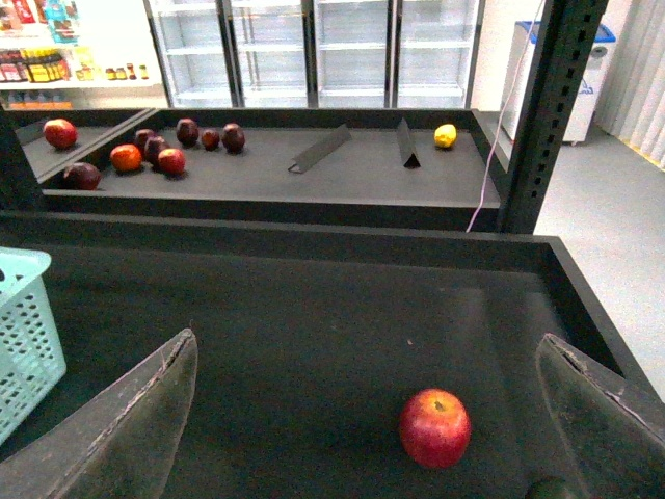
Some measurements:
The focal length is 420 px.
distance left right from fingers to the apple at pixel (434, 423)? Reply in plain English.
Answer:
Should be 10 centimetres right.
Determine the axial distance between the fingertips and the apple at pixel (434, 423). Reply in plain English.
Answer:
About 23 centimetres, forward only.
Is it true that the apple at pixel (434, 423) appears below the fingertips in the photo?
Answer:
Yes.
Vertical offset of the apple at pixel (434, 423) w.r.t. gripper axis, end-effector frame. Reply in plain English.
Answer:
Shift 32 centimetres down to line up.
